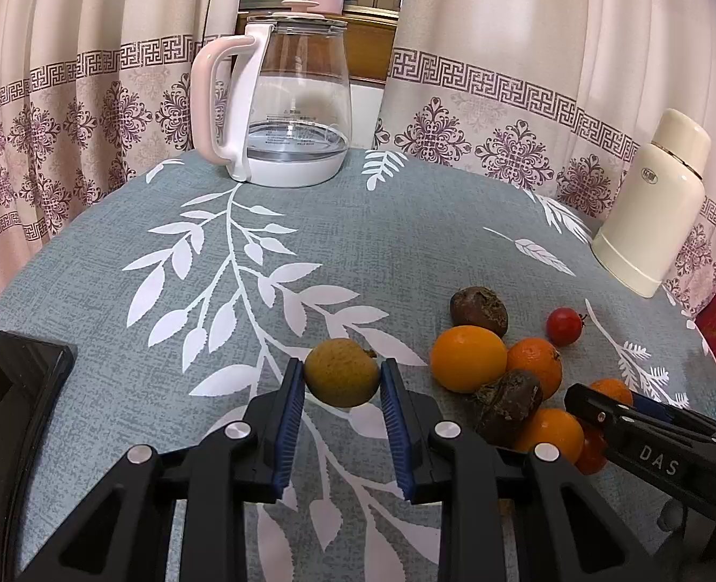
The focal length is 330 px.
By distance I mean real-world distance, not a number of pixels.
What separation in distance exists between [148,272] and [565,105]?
1.979 feet

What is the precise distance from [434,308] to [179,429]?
6.84 inches

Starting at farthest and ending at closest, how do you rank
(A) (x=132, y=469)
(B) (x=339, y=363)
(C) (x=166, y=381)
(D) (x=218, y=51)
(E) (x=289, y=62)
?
(E) (x=289, y=62) > (D) (x=218, y=51) > (C) (x=166, y=381) > (B) (x=339, y=363) > (A) (x=132, y=469)

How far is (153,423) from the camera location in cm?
12.4

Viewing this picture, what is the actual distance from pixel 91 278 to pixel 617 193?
0.785 metres

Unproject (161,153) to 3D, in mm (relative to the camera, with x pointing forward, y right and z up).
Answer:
(468, -343, 242)

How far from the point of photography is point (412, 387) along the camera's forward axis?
0.563 ft

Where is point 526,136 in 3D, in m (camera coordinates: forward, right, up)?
(0.461, 0.288, 0.258)

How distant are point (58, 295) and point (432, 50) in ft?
1.735

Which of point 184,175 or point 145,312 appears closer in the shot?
point 145,312

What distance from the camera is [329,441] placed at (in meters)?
0.140

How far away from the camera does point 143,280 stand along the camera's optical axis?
185mm

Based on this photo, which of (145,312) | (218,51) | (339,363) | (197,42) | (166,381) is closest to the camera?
(339,363)

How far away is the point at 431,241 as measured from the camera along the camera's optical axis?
0.289m

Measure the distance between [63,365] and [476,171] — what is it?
1.962 feet

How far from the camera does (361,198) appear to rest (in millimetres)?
333

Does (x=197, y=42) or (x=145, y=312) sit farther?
(x=197, y=42)

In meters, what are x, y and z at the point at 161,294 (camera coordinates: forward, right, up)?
(0.182, -0.123, -0.003)

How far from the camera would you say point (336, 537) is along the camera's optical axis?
10.6cm

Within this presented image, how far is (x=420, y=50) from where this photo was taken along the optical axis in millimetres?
372

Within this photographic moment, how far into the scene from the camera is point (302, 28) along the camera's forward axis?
241 mm

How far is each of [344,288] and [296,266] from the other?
0.124ft

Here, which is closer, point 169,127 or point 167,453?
point 167,453
